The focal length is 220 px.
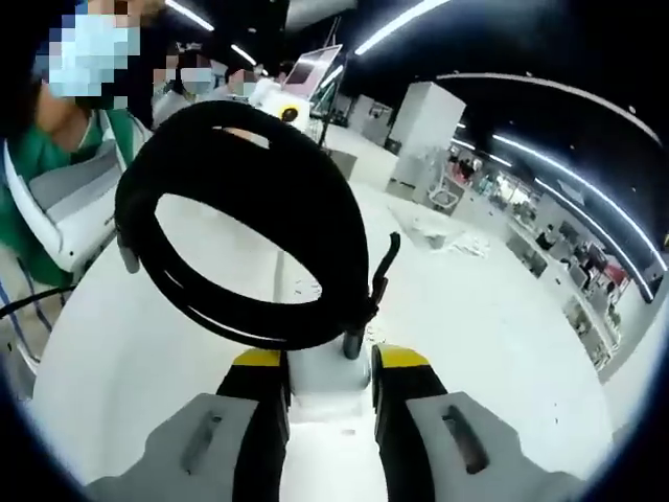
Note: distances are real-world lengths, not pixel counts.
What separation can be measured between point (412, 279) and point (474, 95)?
4.883 meters

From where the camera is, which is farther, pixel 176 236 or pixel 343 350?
pixel 176 236

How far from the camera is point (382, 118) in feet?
13.510

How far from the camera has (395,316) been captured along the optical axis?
0.241m

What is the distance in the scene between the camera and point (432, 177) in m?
3.443

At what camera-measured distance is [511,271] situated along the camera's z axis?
57.6 centimetres

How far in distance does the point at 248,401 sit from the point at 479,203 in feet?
9.750

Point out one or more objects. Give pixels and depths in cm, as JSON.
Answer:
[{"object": "charger", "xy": [326, 379], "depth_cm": 8.1}]

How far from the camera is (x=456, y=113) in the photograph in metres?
3.431

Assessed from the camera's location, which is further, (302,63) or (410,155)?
(410,155)

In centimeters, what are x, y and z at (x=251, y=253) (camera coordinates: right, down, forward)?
(-9.3, 0.2, 24.5)

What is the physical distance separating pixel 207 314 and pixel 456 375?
0.805 ft

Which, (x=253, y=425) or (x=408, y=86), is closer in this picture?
(x=253, y=425)

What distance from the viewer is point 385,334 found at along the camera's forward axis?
0.706 ft

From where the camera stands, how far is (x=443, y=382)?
180mm

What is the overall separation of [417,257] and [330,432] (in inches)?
12.90

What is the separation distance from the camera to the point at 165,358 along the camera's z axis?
0.115 metres

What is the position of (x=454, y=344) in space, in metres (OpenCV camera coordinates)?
(0.153, 0.116, 0.229)
